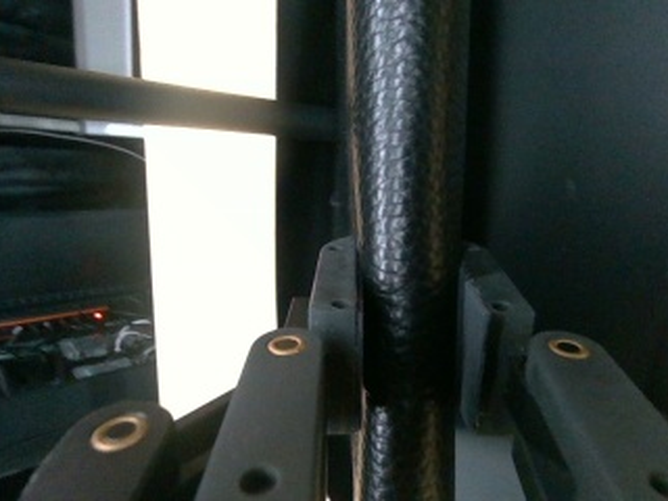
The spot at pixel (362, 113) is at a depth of 9.2 centimeters.
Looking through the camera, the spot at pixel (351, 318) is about 7.9 centimeters away.
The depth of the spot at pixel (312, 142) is 17.1 centimeters.
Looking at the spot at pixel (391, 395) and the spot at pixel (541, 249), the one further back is the spot at pixel (541, 249).
